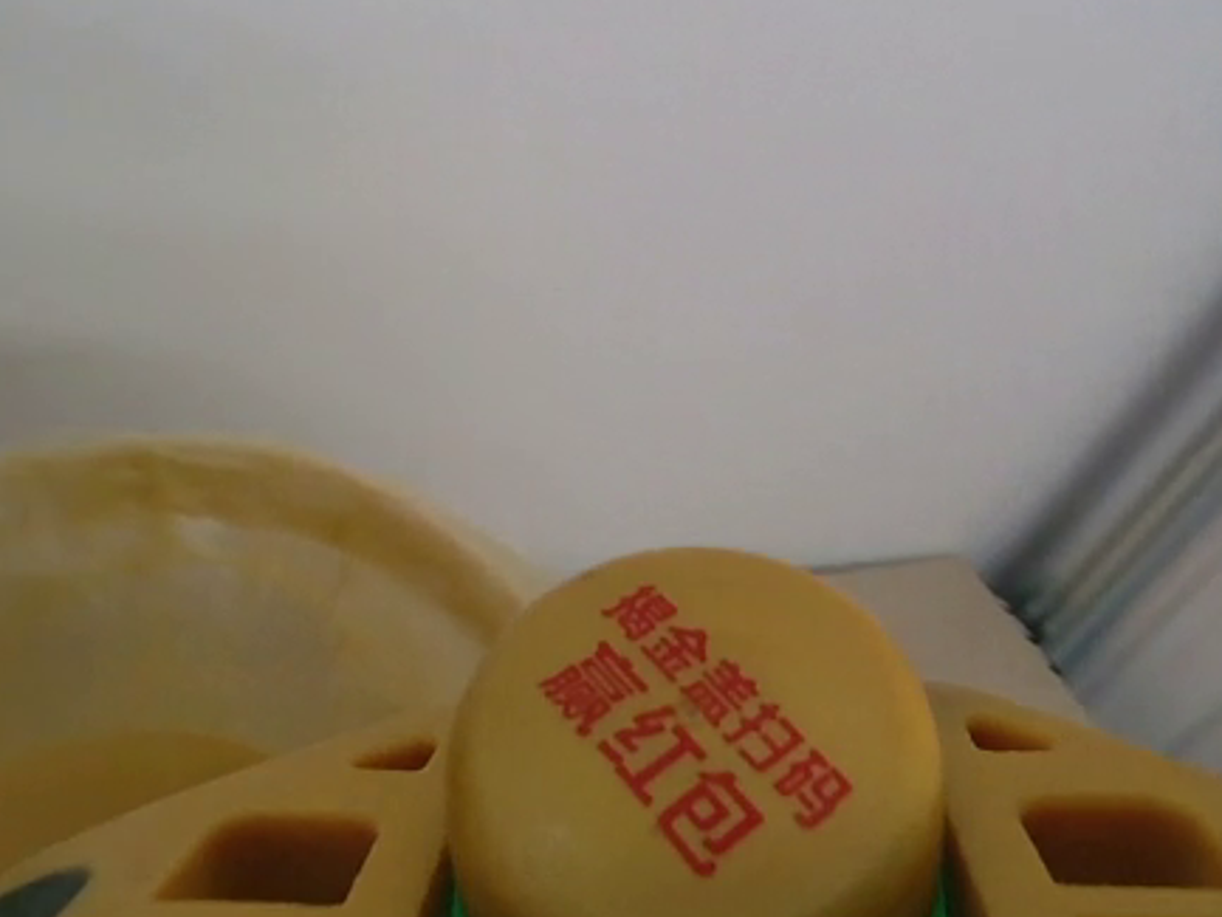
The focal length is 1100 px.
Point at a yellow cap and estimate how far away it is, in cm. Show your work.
Pixel: (695, 782)
Opposite edges: (450, 785), (941, 785)
Size in pixels = 941 - 450 = 491 px
True size: about 3.0 cm
Depth = focal length * true size / size in pixels = 1100 * 3.0 / 491 = 6.7 cm
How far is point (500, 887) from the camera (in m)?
0.060
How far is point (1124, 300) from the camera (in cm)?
77.6
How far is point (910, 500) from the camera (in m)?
0.832
